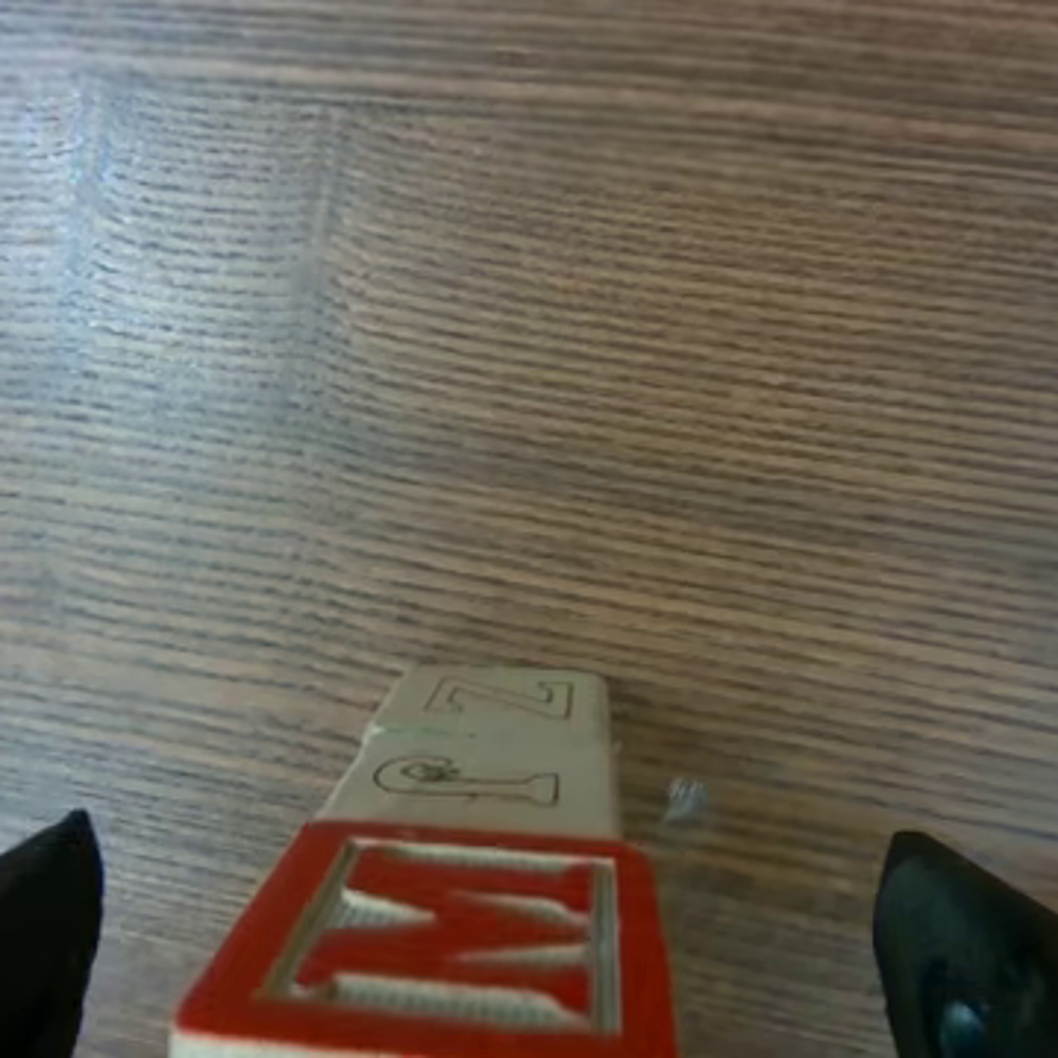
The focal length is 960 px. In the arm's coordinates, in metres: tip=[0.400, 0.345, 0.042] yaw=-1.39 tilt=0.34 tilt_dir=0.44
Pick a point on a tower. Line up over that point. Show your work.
Tower: at (474, 771)
Where the gripper would land: (519, 719)
Error right in the image ≈ -0.002 m
Error up in the image ≈ 0.009 m, after correcting for the viewing angle (in raw pixels, the point is below the landing spot)
Image right, in the arm's axes = (cos(yaw), sin(yaw)) = (cos(-1.39), sin(-1.39)) = (0.180, -0.984)
Image up, in the arm's axes = (-sin(yaw), cos(yaw)) = (0.984, 0.180)
Move = error right × image right + error up × image up = -0.002 × (0.180, -0.984) + 0.009 × (0.984, 0.180) = (0.008, 0.004) m
New position = tip + move = (0.400, 0.345) + (0.008, 0.004) = (0.408, 0.349) m
Length of the move = √(0.008² + 0.004²) = 0.009 m
Already lined up (within 0.02 m)? 0.009 < 0.02, so yes
